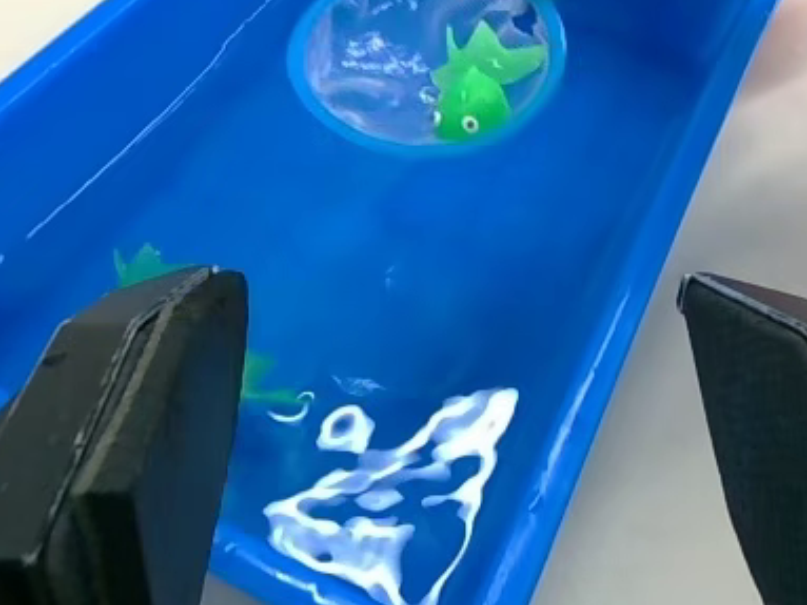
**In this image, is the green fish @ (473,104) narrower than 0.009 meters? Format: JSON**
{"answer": false}

